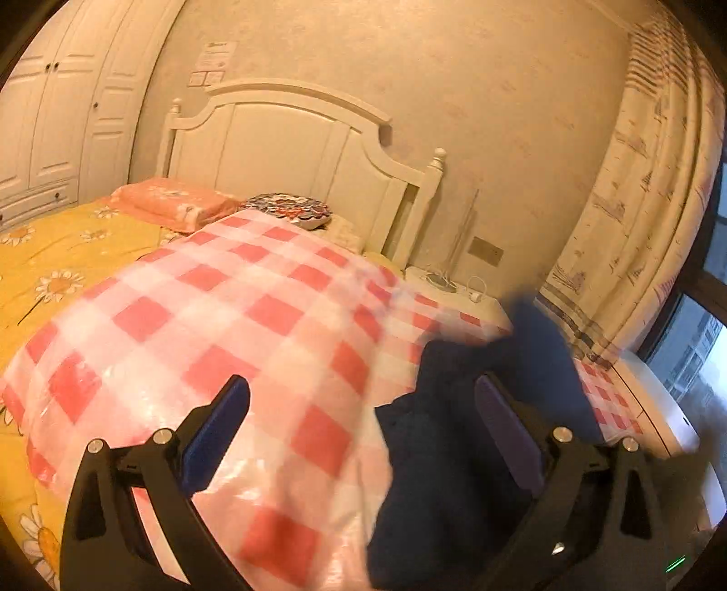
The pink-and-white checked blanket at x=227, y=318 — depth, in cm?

Its depth is about 28.4cm.

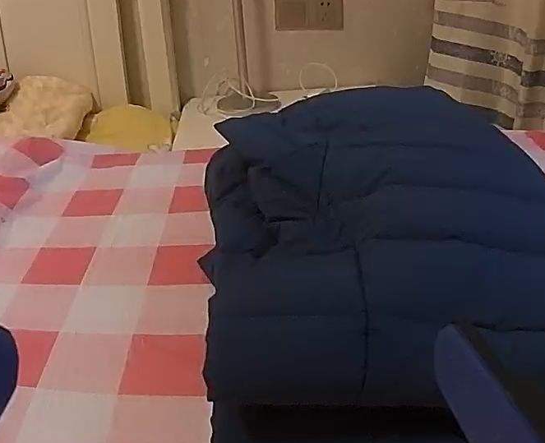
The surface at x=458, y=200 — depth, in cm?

Its depth is about 27.2cm.

